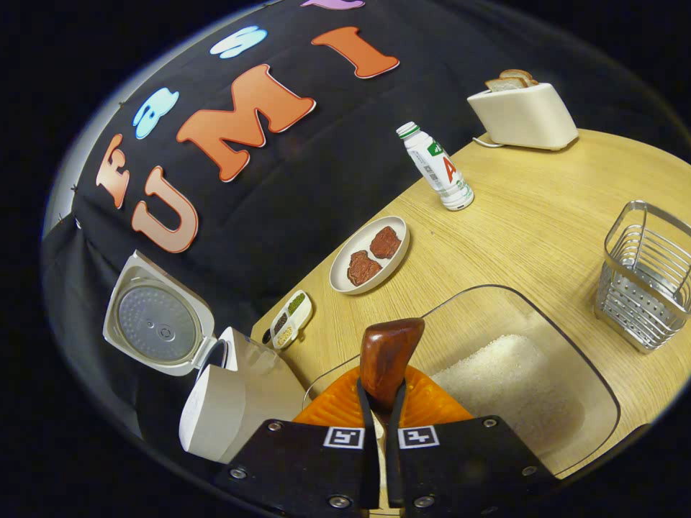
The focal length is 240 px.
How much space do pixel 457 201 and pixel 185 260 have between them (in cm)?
90.2

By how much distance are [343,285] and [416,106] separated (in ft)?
2.01

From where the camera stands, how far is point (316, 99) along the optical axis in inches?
19.38

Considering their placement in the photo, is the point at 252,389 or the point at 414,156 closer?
the point at 252,389

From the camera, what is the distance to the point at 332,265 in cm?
52.1

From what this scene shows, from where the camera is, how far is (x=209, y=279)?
784 mm

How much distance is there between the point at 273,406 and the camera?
8.22 inches

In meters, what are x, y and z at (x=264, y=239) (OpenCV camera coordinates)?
(-0.266, -0.073, 0.719)

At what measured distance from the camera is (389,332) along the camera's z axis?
0.284 ft

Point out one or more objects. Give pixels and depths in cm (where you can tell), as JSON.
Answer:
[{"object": "small divided dish", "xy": [292, 316], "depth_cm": 54.2}, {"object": "white bottle", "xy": [436, 165], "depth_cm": 31.7}, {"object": "wooden spoon", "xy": [386, 356], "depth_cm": 8.6}, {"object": "wire chopstick holder", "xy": [654, 284]}, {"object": "cream toaster", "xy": [525, 111], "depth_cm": 22.7}, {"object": "clear tray", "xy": [586, 388]}]

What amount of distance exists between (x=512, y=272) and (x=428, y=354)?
150 mm

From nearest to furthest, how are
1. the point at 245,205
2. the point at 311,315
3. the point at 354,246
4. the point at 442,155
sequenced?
the point at 442,155
the point at 311,315
the point at 354,246
the point at 245,205

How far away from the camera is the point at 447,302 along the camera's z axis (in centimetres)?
26.8

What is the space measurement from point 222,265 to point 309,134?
574mm

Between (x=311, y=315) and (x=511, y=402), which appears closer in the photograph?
(x=511, y=402)

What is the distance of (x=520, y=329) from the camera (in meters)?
0.17

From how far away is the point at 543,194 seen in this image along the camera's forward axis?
0.24m

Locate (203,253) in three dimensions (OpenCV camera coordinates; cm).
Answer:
(-52.1, -2.4, 72.1)
